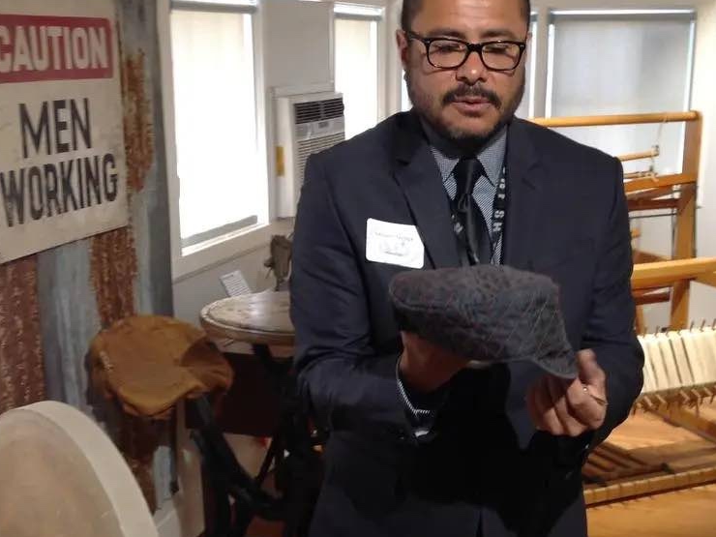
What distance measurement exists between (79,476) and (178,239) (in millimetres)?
1679

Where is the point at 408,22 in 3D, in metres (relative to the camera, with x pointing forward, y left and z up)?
(1.23, -0.06, 0.29)

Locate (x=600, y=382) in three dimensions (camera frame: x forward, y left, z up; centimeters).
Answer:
(110, -26, -12)

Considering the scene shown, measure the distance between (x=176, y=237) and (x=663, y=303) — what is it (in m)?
2.61

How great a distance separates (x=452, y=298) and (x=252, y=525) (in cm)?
252

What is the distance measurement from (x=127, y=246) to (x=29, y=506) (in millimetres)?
1318

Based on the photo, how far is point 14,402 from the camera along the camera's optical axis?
2425 millimetres

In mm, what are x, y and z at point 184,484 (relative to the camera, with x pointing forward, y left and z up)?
(3195, 536, -668)

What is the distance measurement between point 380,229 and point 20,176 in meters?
1.40

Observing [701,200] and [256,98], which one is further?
[701,200]

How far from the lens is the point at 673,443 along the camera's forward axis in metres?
4.01

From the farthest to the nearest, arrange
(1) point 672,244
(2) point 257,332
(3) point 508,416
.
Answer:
(1) point 672,244 → (2) point 257,332 → (3) point 508,416

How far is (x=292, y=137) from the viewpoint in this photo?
3.83m

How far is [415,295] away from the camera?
39.6 inches

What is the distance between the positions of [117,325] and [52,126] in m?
0.53

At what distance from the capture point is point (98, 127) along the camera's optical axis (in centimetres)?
267

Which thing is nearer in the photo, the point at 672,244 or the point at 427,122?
the point at 427,122

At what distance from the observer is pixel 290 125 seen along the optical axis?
3809 millimetres

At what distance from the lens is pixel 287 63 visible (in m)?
3.84

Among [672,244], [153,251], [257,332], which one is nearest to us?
[257,332]

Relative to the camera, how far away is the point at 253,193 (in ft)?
12.5

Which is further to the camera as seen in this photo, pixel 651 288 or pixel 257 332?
pixel 651 288

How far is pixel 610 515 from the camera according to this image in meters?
3.40
